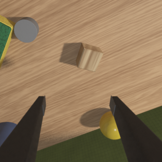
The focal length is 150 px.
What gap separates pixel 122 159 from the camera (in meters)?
0.61

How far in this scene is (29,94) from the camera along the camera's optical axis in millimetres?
290

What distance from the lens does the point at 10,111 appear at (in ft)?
1.00

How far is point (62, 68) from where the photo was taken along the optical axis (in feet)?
0.89

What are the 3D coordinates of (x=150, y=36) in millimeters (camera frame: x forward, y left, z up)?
(261, -116, 74)

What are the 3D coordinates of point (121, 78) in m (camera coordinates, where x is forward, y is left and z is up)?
(0.297, -0.078, 0.004)

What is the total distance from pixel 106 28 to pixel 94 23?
0.85 inches

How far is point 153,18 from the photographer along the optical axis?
0.25 meters

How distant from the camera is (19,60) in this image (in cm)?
25.3

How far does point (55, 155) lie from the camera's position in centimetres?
73.7

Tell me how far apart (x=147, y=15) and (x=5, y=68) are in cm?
24.9

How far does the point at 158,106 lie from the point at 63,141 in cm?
57.4

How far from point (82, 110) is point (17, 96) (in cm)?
13.8

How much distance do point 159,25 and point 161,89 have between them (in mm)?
133

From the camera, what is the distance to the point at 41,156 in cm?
76.3

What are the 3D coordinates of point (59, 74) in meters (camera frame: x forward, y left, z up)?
(0.275, 0.040, 0.013)

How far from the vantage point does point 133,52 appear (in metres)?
0.27
